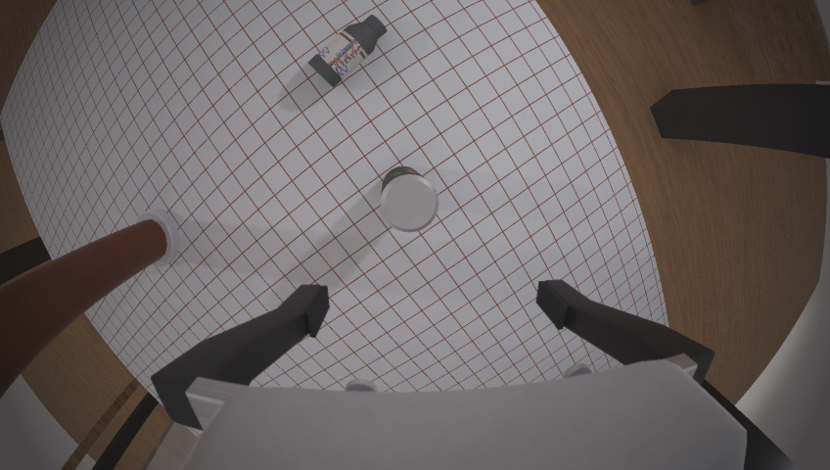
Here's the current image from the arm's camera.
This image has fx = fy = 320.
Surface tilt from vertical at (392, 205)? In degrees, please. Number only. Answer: 90
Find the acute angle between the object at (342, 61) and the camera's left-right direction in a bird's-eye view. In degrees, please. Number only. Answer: 43
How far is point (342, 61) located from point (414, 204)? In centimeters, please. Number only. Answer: 19.4
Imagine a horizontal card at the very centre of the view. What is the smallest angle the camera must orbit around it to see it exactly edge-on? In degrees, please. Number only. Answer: 74
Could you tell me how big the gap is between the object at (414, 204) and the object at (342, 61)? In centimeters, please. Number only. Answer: 12.6
